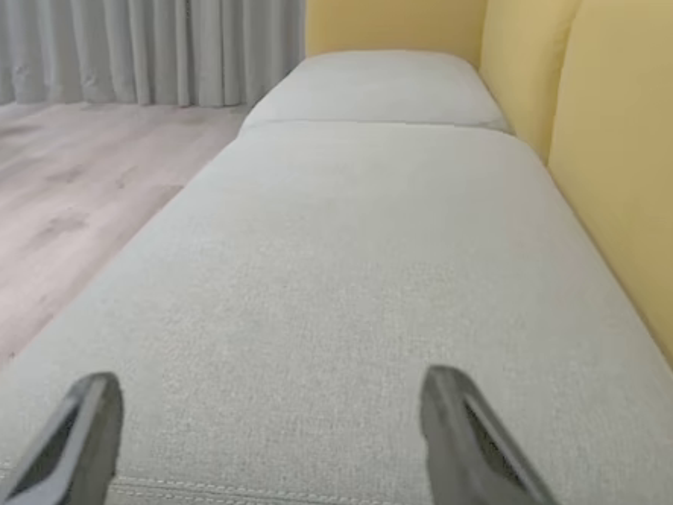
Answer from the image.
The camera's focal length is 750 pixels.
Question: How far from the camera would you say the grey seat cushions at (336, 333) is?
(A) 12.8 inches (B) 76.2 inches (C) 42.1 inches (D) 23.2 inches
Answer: D

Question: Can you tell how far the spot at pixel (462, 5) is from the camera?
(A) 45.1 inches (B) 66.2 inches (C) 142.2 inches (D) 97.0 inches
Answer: D

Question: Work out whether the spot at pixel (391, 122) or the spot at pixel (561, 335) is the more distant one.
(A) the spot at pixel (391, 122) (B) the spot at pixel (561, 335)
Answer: A

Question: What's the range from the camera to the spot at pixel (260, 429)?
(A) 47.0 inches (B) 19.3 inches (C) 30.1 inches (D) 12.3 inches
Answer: B

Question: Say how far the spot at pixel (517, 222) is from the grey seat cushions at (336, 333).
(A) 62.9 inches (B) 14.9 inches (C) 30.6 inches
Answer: B

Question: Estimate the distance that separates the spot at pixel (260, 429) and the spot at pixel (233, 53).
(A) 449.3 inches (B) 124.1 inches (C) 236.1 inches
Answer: B

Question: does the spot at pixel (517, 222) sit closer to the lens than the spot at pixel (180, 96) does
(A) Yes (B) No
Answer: A

